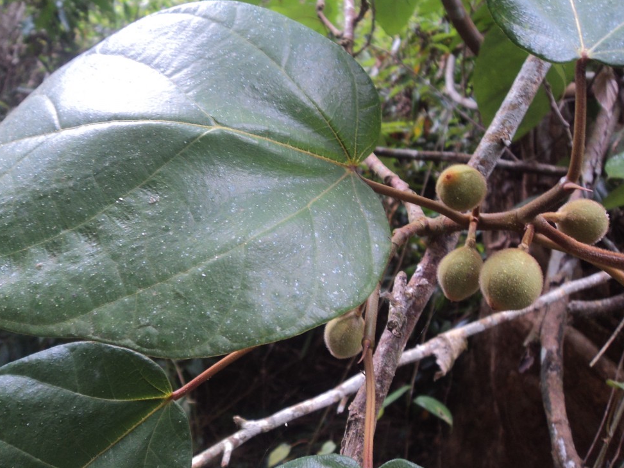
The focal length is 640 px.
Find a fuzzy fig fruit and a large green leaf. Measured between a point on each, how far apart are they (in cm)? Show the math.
Fuzzy fig fruit: pixel (511, 279), depth ≈ 16.0 cm
Large green leaf: pixel (171, 190), depth ≈ 13.9 cm
Difference across the image ≈ 8.5 cm
Depth difference = 16.0 - 13.9 = 2.1 cm
Straight-line distance = √(difference across the image² + depth difference²) = √(8.5² + 2.1²) = 8.8 cm
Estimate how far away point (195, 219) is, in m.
0.14
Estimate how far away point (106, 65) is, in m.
0.16
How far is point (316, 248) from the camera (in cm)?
14.1
